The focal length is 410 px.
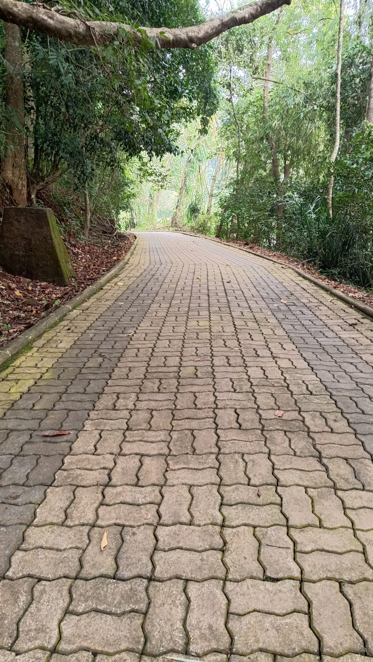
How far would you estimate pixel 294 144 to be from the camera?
15305 millimetres

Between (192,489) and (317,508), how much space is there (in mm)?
725

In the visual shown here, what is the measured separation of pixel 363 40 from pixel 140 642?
1746 centimetres

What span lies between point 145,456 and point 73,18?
480cm

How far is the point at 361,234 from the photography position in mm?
9000

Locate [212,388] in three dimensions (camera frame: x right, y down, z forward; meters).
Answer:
(0.24, 0.54, 3.78)

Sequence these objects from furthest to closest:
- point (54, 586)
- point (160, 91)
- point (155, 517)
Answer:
point (160, 91) → point (155, 517) → point (54, 586)

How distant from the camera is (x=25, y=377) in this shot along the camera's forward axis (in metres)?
4.07

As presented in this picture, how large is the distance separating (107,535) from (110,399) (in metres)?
1.55

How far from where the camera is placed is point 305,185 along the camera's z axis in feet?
42.6

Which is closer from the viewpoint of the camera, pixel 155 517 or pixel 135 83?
pixel 155 517

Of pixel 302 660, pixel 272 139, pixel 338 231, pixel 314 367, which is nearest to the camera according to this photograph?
pixel 302 660

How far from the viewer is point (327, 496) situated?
2402 millimetres

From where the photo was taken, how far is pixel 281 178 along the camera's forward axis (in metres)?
16.6

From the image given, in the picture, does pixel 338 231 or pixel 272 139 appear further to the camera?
pixel 272 139

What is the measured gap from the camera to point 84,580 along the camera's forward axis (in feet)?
6.23

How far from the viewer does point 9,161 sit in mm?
7984

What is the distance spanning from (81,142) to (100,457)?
9012 millimetres

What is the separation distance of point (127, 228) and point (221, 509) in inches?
1117

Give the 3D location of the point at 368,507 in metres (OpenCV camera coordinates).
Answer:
(1.04, 1.01, 2.33)

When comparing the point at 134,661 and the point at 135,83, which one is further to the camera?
the point at 135,83

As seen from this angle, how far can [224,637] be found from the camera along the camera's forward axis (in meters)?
1.65

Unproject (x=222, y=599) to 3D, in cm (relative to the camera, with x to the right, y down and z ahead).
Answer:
(16, 119, 180)
